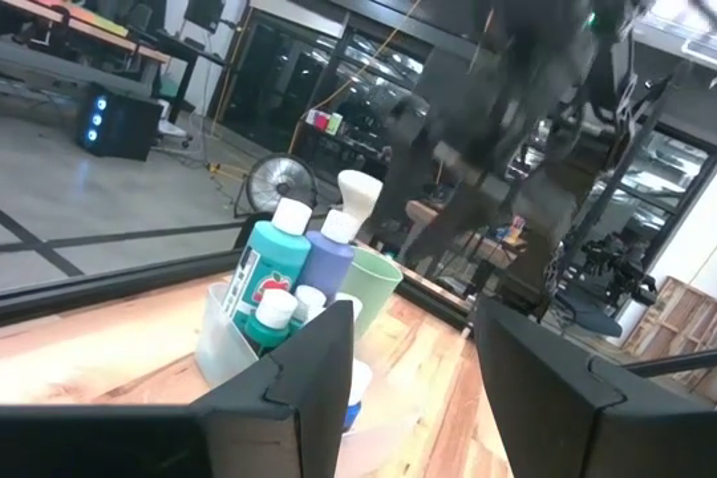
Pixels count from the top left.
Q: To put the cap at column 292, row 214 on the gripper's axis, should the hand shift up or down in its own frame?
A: down
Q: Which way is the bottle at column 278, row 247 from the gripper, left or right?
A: left
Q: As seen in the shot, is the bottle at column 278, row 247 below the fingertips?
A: no
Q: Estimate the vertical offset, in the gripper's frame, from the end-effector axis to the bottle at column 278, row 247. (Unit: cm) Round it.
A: 6cm down
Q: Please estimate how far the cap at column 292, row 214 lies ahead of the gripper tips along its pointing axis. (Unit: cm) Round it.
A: approximately 24cm
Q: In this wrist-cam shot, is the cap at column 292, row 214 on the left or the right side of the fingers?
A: left
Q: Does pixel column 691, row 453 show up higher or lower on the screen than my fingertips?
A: lower
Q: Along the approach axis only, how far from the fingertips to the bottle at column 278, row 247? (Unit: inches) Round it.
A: approximately 9in
